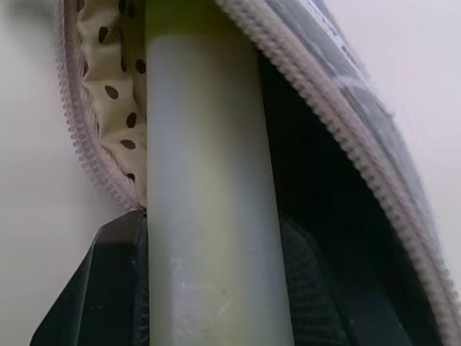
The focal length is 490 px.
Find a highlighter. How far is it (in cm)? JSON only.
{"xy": [211, 267], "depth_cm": 7.7}
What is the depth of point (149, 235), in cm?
8.2
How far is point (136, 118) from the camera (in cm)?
10.3
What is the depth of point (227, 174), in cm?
8.3
